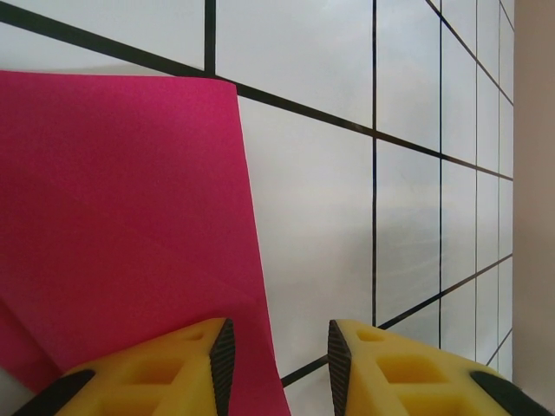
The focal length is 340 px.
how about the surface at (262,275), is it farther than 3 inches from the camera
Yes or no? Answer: Yes
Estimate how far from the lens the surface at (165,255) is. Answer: 3.4 inches.
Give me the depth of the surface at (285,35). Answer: 4.8 inches.
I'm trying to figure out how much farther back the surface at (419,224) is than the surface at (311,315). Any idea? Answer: Around 3.2 inches, I think.
